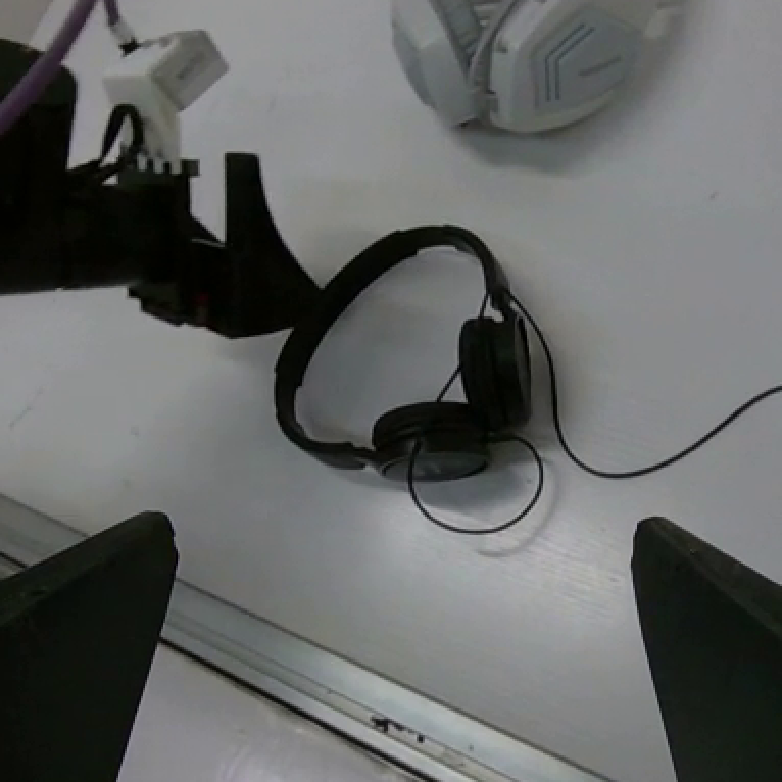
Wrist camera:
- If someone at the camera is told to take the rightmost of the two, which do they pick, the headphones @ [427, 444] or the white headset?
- the white headset
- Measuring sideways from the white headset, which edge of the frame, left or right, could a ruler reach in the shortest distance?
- right
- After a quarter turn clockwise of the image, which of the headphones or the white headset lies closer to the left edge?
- the headphones
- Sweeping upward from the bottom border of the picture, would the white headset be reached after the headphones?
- yes
